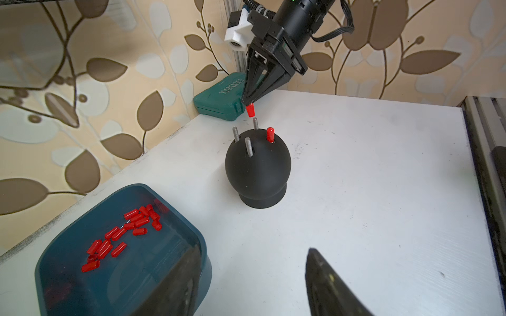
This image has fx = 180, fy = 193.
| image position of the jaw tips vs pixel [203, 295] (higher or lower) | Higher. |
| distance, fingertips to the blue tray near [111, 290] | 30.7 centimetres. |
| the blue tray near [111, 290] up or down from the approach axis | Down. |
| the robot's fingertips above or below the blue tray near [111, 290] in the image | Above. |
